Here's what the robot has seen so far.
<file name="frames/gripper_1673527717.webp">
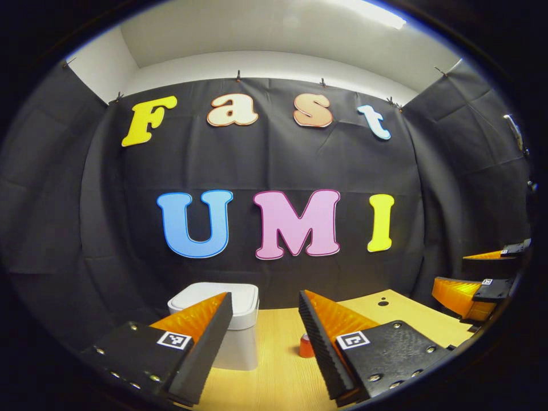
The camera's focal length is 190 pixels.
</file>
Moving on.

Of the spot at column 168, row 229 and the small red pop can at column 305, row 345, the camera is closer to the small red pop can at column 305, row 345.
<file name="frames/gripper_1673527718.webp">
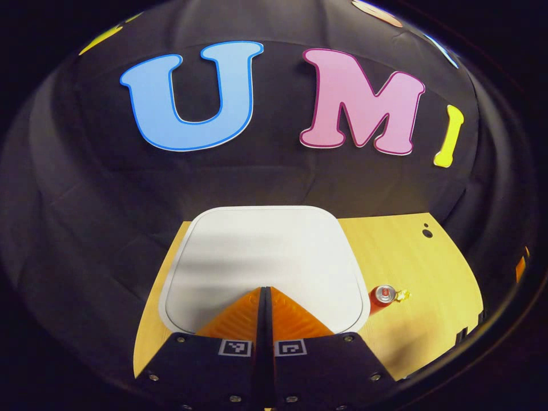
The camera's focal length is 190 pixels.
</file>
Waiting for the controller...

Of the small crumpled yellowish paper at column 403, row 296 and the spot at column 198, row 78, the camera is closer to the spot at column 198, row 78.
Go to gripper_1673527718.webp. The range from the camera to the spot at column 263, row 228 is 231 mm.
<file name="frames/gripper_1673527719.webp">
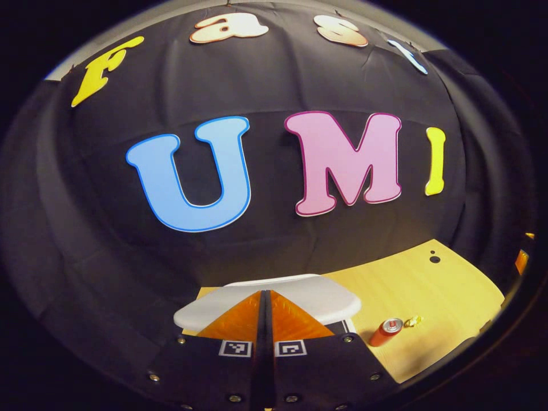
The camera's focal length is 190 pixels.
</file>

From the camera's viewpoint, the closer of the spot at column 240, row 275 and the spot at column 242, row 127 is the spot at column 242, row 127.
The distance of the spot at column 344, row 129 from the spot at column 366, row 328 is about 627 mm.
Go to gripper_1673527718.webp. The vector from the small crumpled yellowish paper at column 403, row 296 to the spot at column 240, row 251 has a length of 440 mm.
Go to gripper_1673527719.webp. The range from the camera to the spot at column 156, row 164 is 383 mm.
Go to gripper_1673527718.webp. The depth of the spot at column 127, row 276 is 537 mm.
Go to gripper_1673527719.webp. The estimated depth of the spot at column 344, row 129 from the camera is 411 mm.
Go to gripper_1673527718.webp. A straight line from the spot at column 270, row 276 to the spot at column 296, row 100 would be 385 mm long.
